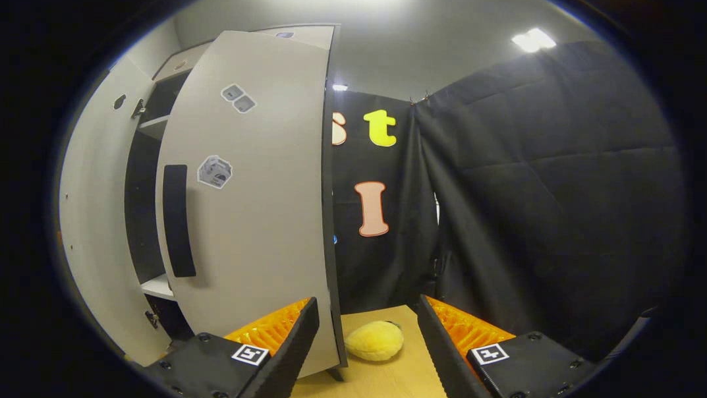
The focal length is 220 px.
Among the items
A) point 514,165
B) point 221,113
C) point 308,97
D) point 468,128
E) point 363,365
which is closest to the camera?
point 221,113

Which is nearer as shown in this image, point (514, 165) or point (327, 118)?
point (327, 118)

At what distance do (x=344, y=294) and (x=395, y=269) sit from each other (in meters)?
0.291

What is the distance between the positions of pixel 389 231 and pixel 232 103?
2.995 ft

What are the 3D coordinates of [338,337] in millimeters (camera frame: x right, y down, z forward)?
(-32, 272, 294)

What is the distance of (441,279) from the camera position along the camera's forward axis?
3.095ft

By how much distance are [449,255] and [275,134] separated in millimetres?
990

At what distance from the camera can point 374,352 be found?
434 mm

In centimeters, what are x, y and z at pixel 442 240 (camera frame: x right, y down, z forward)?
(45.5, 24.0, 99.1)

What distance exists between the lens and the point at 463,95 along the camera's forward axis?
31.97 inches

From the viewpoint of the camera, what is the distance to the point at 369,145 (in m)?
1.031

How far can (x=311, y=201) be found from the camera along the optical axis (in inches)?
11.67

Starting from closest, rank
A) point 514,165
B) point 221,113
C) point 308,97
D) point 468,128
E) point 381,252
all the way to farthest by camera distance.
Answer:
point 221,113 < point 308,97 < point 514,165 < point 468,128 < point 381,252

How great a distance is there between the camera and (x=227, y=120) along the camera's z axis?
23.3 centimetres

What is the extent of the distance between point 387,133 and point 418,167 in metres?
0.267

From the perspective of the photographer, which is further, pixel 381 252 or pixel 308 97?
pixel 381 252

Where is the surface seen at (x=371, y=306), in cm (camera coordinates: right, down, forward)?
(8.6, 62.0, 94.1)

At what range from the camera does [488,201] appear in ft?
2.338

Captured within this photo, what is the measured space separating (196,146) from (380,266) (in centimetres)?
95.2

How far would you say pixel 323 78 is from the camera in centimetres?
32.0

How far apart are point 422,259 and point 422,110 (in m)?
0.959

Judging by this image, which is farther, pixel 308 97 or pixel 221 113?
pixel 308 97

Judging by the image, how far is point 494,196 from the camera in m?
0.678
